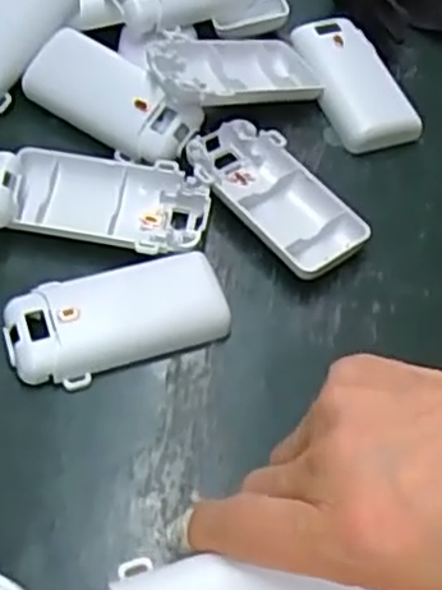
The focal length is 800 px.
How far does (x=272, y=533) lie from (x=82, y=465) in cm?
10.7

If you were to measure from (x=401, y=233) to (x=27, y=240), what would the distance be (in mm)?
180

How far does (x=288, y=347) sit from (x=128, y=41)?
7.95 inches

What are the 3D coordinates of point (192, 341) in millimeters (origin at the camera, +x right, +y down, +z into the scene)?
(-12, 20, 345)

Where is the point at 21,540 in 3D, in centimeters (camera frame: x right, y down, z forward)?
(-7.4, 9.1, 29.8)

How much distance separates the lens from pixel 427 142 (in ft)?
1.418

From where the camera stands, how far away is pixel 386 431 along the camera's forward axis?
0.754ft

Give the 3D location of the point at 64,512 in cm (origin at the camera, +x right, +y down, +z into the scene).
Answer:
(-5.9, 8.2, 30.3)

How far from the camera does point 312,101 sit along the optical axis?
43.4 centimetres

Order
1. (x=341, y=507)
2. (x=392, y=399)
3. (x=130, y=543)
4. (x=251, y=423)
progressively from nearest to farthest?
1. (x=341, y=507)
2. (x=392, y=399)
3. (x=130, y=543)
4. (x=251, y=423)

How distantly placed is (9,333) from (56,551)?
92mm

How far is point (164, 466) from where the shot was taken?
31.7cm

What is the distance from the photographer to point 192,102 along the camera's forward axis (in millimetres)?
388

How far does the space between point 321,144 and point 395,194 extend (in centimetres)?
4.8

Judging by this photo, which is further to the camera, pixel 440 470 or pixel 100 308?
pixel 100 308

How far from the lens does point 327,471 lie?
226 mm

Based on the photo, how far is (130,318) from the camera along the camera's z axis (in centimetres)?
33.9

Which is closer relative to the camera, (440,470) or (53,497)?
(440,470)

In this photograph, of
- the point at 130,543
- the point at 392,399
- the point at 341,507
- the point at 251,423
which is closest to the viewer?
the point at 341,507

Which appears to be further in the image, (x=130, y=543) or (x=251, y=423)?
(x=251, y=423)

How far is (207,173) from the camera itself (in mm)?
385

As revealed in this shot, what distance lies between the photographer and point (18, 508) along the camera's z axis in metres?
0.303

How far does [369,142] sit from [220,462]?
19.4cm
